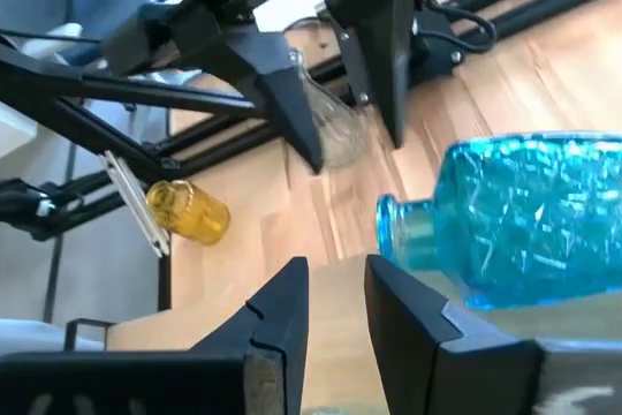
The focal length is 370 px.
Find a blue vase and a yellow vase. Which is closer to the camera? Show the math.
Blue vase: pixel (536, 226), depth ≈ 14.7 cm
Yellow vase: pixel (192, 214), depth ≈ 43.5 cm
Depths: 14.7 < 43.5
Closer to the camera: blue vase
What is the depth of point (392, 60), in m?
0.144
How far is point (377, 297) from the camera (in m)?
0.088
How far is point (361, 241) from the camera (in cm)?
39.7
